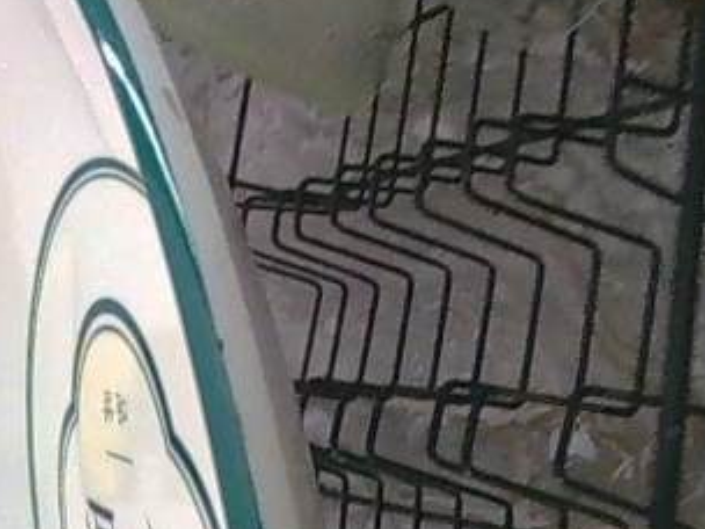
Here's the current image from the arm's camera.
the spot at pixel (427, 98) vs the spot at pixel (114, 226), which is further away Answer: It would be the spot at pixel (427, 98).
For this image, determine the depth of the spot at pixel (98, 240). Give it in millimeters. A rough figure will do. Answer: 134 millimeters or so.
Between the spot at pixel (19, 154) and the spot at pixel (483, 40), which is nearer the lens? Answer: The spot at pixel (19, 154) is nearer.
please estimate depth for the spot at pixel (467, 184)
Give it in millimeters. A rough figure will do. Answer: The spot at pixel (467, 184) sits about 398 millimeters away.
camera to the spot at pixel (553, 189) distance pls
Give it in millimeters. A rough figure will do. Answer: The camera is 372 millimeters from the spot at pixel (553, 189).
